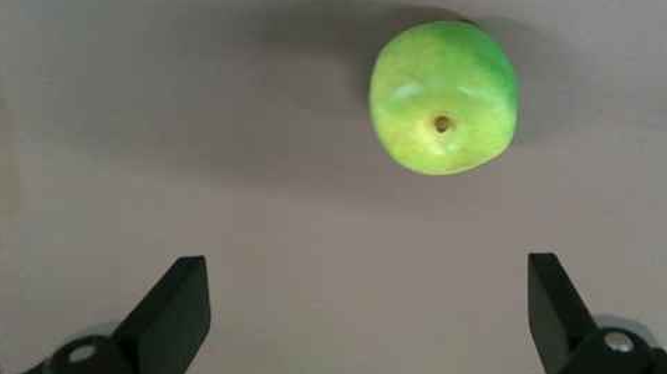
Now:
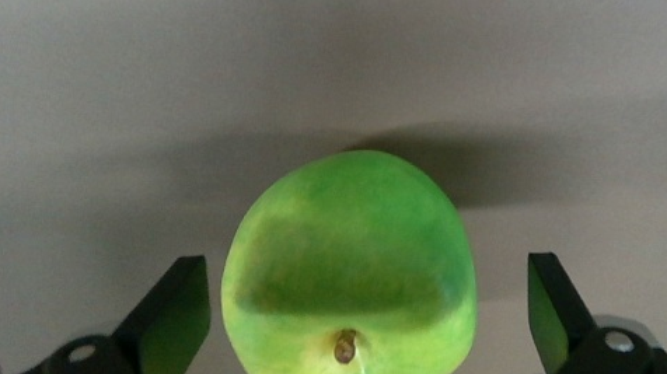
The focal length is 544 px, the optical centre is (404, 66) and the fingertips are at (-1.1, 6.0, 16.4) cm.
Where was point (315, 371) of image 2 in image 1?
[422, 134]
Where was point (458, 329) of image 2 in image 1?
[507, 126]
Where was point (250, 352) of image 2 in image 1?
[388, 114]
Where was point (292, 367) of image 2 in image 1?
[410, 128]
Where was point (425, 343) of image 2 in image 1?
[490, 128]
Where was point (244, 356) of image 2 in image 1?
[382, 116]
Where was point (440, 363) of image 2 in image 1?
[495, 143]
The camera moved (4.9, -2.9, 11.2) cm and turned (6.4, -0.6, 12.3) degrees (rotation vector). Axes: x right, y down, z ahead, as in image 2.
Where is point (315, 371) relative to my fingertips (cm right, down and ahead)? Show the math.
In image 1: (422, 134)
Lens distortion: small
Corrected for the turn = (422, 134) rotated by (-6.4, 0.6, -12.3) degrees = (449, 190)
Shift in y = 190 - 371 = -181 px
Pixels from centre = 190 - 66 = 124 px
Depth = (focal length * move down - pixels from centre * move ahead) / shift = (544 * (-2.9) - 124 * 11.2) / (-181) = (-1577.6 - 1388.8) / (-181) = -2966.4 / (-181) = 16.4 cm
Right of the camera = (x - centre x) * depth / focal length = (315 - 404) * 16.4 / 544 = -2.7 cm
Down from the camera = (y - centre y) * depth / focal length = (371 - 66) * 16.4 / 544 = 9.2 cm
Offset = (right, down, depth) - fingertips = (-2.7, 9.2, 16.4) - (-1.1, 6.0, 16.4) = (-1.6, 3.2, 0.0) cm
Between the fingers? no
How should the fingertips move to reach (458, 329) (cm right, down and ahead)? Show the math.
In image 1: (507, 126)
Lens distortion: small
Corrected for the turn = (507, 126) rotated by (-6.4, 0.6, -12.3) degrees = (532, 164)
Shift in y = 164 - 329 = -165 px
Pixels from centre = 164 - 66 = 98 px
Depth = (focal length * move down - pixels from centre * move ahead) / shift = (544 * (-2.9) - 98 * 11.2) / (-165) = (-1577.6 - 1097.6) / (-165) = -2675.2 / (-165) = 16.2 cm
Right of the camera = (x - centre x) * depth / focal length = (458 - 404) * 16.2 / 544 = 1.6 cm
Down from the camera = (y - centre y) * depth / focal length = (329 - 66) * 16.2 / 544 = 7.8 cm
Offset = (right, down, depth) - fingertips = (1.6, 7.8, 16.2) - (-1.1, 6.0, 16.4) = (2.7, 1.8, -0.2) cm
Between the fingers? no
